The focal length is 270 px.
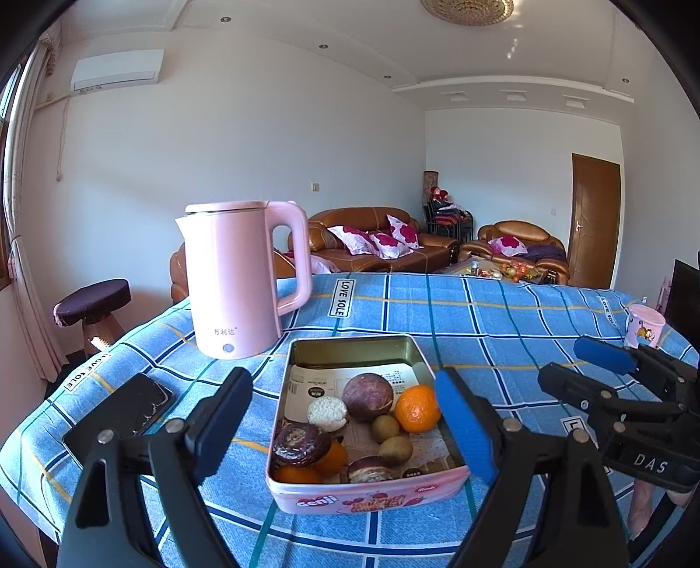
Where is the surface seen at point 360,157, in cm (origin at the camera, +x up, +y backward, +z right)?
(178.6, -303.9, 22.4)

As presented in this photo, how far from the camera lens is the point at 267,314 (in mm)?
373

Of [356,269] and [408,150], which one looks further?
[408,150]

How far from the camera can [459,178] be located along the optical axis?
12.532 ft

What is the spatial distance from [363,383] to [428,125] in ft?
16.581

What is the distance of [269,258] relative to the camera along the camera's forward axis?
0.363 meters

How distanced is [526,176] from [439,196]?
1.501 meters

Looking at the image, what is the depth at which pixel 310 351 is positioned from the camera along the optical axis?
32.6 cm

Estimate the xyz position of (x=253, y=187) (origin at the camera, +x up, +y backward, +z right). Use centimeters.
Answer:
(102.0, -219.6, -81.6)

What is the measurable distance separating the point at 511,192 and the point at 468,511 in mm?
4433

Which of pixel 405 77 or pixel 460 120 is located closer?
pixel 405 77

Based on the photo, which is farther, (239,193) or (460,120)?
(460,120)

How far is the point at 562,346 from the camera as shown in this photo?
1.104 feet

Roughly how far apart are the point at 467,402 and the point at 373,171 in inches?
142.93

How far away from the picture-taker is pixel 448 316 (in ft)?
1.397

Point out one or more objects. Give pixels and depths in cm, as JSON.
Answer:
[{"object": "checked tablecloth", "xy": [503, 315], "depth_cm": 41.7}, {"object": "pink kettle", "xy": [239, 280], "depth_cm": 33.3}, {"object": "pink tin", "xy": [368, 494], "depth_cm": 14.1}, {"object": "brownish-purple round fruit", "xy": [366, 396], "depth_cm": 23.0}]

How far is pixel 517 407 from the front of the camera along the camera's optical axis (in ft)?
0.789

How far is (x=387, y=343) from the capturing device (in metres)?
0.328
